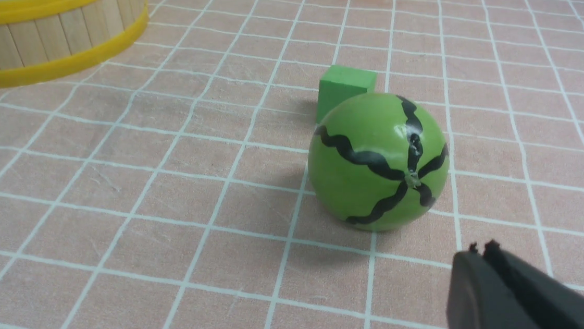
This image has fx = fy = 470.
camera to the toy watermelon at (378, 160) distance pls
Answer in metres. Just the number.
0.226

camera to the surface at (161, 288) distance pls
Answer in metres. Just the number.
0.245

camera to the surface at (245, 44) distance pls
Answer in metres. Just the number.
0.437

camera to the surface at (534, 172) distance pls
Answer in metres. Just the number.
0.314

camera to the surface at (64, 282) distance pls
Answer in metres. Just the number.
0.248

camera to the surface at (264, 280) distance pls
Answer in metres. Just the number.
0.249

